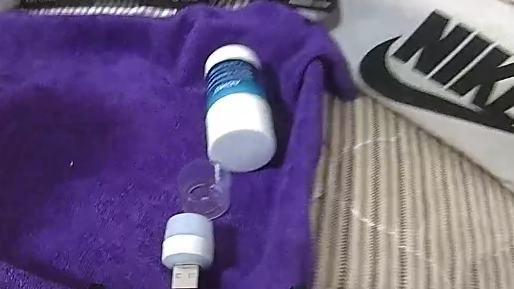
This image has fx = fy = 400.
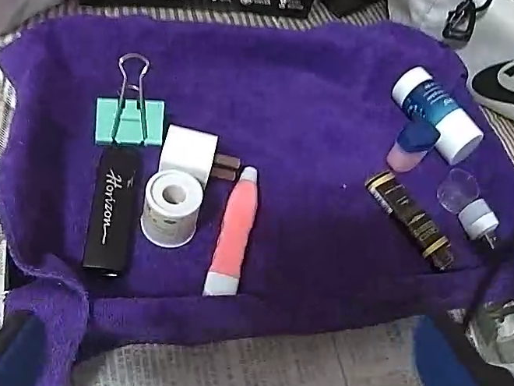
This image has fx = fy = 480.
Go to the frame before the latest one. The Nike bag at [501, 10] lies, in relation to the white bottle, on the right side of it in the image.
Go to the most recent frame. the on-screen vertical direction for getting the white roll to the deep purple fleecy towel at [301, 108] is up
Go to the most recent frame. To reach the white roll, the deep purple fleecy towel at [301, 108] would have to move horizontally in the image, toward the left.
